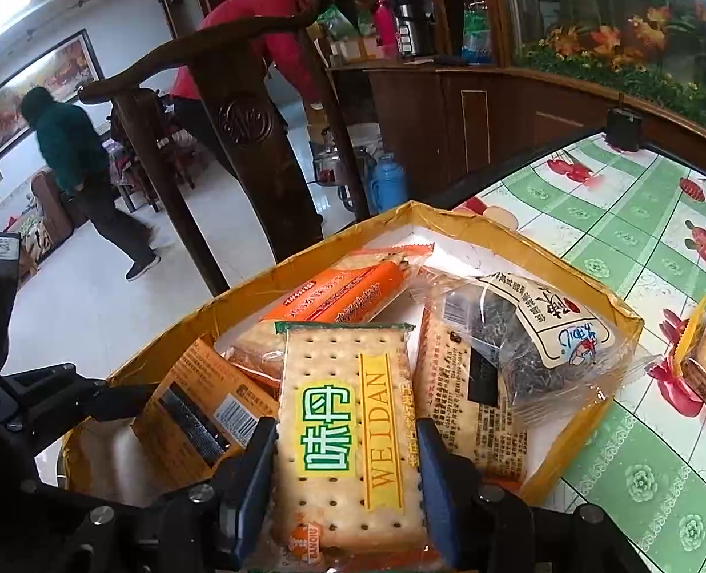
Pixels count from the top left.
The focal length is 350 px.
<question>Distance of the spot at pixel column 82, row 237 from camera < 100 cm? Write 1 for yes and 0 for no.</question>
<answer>0</answer>
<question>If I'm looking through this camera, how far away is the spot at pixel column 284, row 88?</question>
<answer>~307 cm.</answer>
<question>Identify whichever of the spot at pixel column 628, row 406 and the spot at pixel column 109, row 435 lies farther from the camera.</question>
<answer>The spot at pixel column 109, row 435.</answer>
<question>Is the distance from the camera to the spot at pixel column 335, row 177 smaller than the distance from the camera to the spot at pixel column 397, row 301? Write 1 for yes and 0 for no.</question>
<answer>0</answer>
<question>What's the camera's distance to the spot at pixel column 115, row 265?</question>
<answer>~208 cm.</answer>
